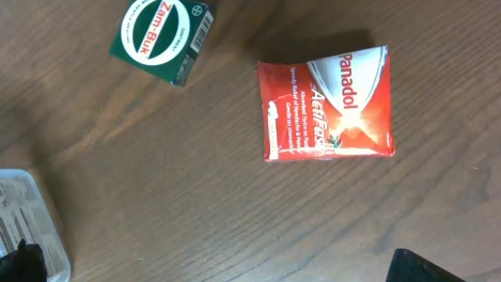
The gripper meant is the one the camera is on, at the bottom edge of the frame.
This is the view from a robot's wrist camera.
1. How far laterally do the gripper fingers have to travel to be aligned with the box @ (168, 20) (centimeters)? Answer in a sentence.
The lateral shift required before the jaws line up with the box @ (168, 20) is 3.7 centimeters left.
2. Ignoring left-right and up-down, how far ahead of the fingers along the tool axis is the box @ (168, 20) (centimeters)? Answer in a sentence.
Looking down the gripper's axis, the fingertips are behind the box @ (168, 20) by 20.4 centimeters.
